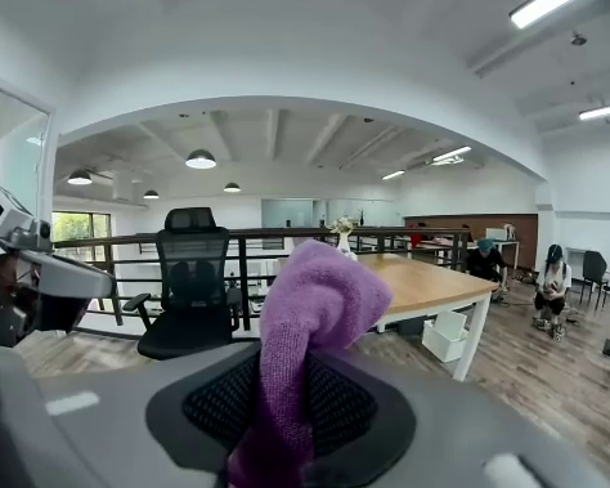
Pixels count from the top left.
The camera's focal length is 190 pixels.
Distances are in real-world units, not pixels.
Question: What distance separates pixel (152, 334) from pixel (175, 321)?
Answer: 0.18 m

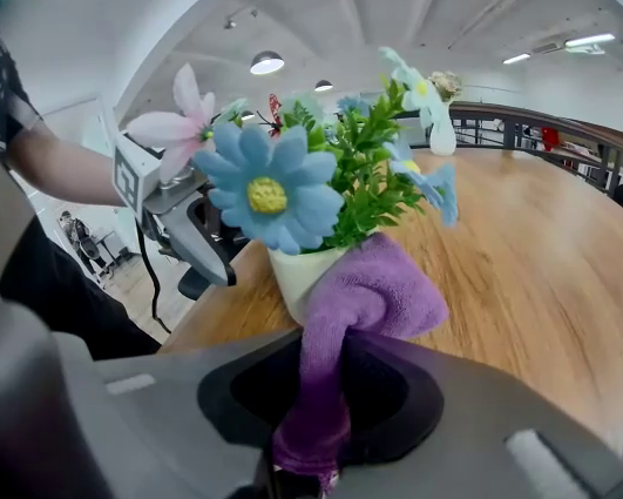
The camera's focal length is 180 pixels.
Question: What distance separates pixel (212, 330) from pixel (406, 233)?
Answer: 0.28 m

